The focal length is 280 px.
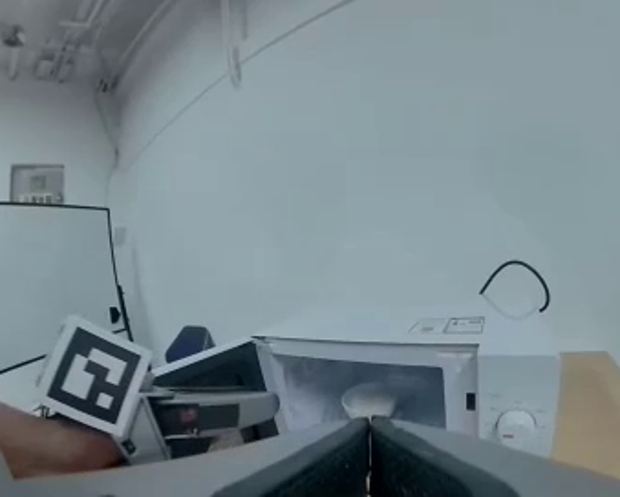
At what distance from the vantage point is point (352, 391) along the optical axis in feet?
1.472

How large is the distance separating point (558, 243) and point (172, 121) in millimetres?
1996

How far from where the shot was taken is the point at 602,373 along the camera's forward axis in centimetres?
36.0

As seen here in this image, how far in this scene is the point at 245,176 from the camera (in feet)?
3.984

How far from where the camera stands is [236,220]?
126.4 centimetres

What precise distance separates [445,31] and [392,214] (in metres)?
0.624

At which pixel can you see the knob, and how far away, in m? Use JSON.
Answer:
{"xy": [520, 426], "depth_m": 0.171}

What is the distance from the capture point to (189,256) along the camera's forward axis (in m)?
1.532

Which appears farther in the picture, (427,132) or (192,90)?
(192,90)

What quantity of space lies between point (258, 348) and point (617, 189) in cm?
90.9

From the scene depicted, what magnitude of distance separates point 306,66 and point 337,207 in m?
0.592

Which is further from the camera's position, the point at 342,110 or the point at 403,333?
the point at 342,110

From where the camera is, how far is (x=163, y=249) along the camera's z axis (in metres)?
1.721

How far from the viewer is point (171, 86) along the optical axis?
1.662 meters

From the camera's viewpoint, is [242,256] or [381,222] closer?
[381,222]

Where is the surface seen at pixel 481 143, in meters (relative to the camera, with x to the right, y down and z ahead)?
(0.463, -0.309, 0.654)

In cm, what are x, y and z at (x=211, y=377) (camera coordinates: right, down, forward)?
(-14.3, 17.5, 36.2)

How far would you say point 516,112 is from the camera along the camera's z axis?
58.9 cm
